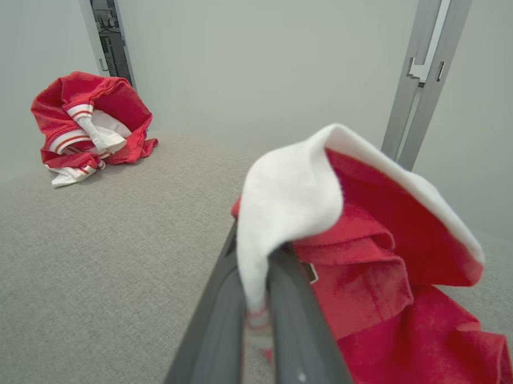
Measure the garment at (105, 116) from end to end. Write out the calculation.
Actual span ≈ 15.7 cm
Endpoints: (45, 137), (143, 104)
Span in pixels = √((143 − 45)² + (137 − 104)²) = 103 px
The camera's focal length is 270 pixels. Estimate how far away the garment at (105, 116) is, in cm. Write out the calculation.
Distance = focal length × actual span / span in pixels = 270 × 15.7 / 103 = 41.2 cm
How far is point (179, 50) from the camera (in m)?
0.89
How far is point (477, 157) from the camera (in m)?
0.53
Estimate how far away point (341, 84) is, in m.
0.63
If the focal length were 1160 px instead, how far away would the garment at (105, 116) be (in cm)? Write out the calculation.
Distance = focal length × actual span / span in pixels = 1160 × 15.7 / 103 = 176.8 cm
